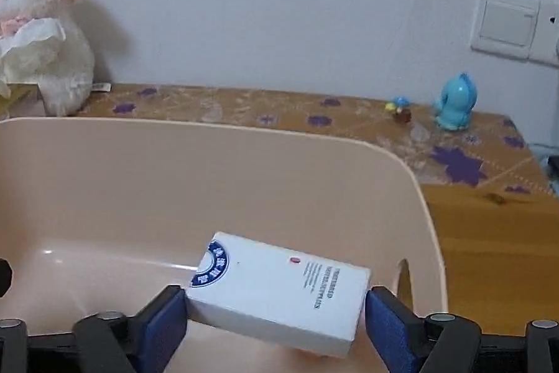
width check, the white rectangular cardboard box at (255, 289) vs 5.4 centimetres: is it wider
nope
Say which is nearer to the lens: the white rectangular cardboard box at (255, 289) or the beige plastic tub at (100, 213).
white rectangular cardboard box
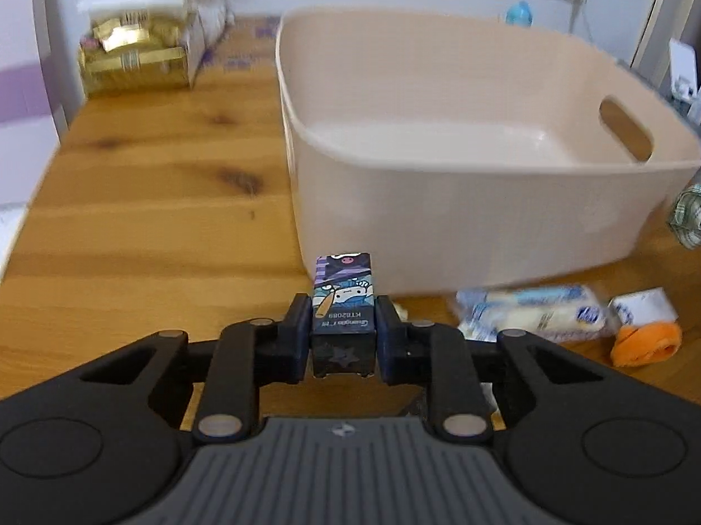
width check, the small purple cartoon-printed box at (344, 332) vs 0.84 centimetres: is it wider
yep
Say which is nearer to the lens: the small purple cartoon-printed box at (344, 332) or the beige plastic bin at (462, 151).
small purple cartoon-printed box
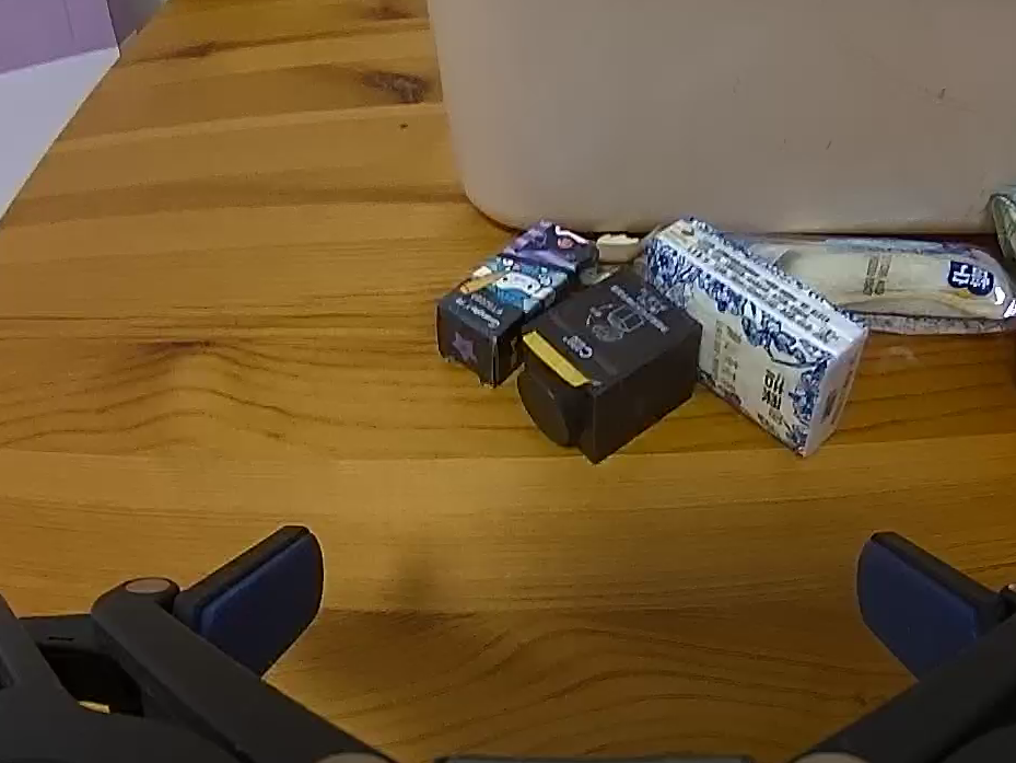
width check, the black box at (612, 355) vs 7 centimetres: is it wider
nope
